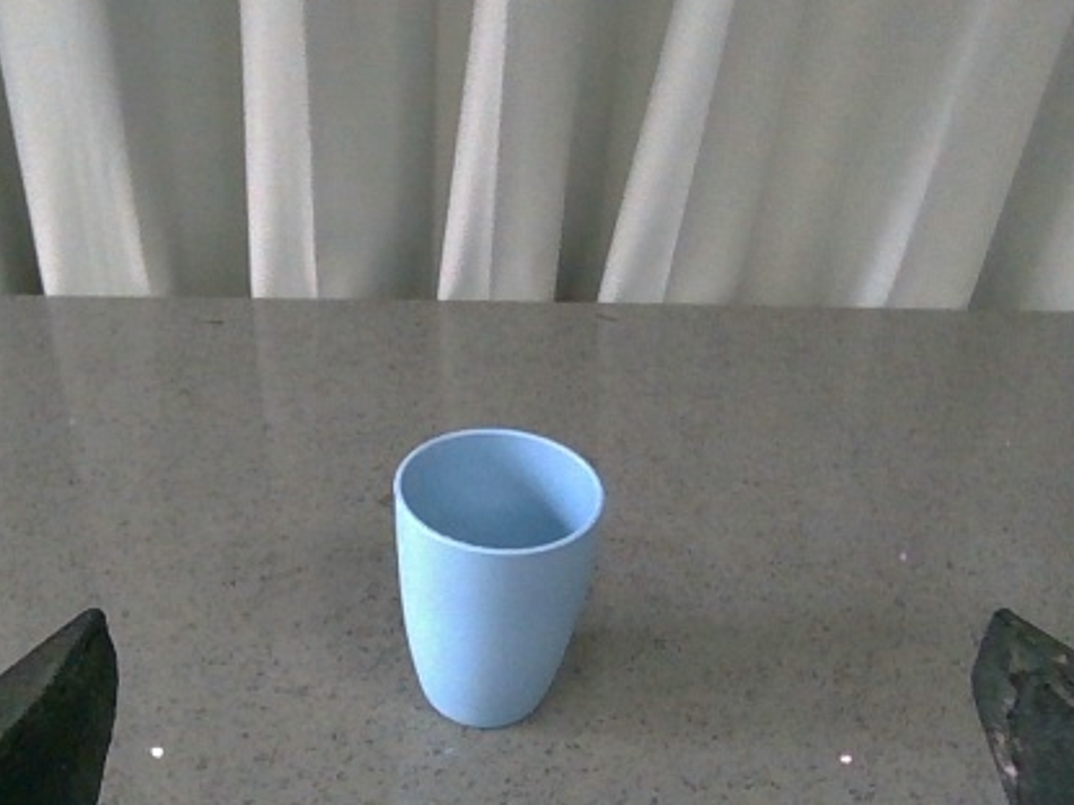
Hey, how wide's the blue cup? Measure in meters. 0.070
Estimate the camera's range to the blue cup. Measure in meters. 0.356
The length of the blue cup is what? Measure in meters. 0.118
